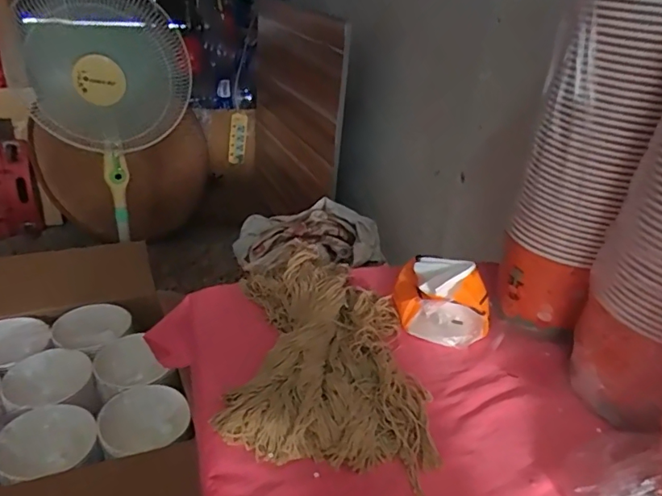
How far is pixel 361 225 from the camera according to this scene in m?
1.394

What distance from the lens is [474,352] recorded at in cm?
68.4

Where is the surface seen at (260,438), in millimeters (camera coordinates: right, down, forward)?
(-75, 201, 531)

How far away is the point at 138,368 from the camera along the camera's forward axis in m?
1.072

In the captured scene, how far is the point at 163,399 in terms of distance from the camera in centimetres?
99.5

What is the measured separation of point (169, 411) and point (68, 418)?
0.596ft

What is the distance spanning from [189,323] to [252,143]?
1.687 metres

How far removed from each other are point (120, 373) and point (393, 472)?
0.739 metres

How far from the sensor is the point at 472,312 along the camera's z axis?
0.697 meters

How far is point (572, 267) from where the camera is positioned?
0.663 meters

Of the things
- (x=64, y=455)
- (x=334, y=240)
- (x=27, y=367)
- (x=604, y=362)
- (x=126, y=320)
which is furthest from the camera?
(x=334, y=240)

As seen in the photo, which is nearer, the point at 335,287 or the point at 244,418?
the point at 244,418

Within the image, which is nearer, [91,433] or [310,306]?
[310,306]

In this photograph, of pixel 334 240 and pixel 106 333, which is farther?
pixel 334 240

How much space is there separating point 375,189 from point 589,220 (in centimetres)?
125.7

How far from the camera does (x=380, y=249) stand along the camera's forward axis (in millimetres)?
1432

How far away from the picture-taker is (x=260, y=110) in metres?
2.284

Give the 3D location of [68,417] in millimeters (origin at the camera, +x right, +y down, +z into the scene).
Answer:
(-489, 315, 923)

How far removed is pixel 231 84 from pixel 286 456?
2.054 m

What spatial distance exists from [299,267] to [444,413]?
282 millimetres

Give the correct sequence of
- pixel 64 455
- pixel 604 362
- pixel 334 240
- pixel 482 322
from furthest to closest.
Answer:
pixel 334 240 → pixel 64 455 → pixel 482 322 → pixel 604 362

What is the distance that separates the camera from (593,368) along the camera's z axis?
61.4 cm

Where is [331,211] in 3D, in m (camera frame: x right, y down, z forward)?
(-0.001, -0.095, 1.375)
